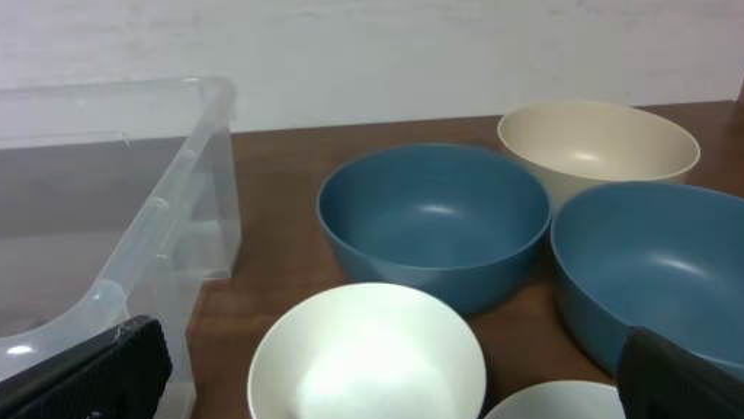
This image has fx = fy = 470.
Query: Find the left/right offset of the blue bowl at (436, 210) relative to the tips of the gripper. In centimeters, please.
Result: 4.3 cm to the right.
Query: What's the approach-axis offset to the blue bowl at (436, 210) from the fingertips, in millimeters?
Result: 299 mm.
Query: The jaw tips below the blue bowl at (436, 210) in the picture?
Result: Yes.
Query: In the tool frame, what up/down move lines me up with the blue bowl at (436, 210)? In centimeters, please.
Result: 11.9 cm down.
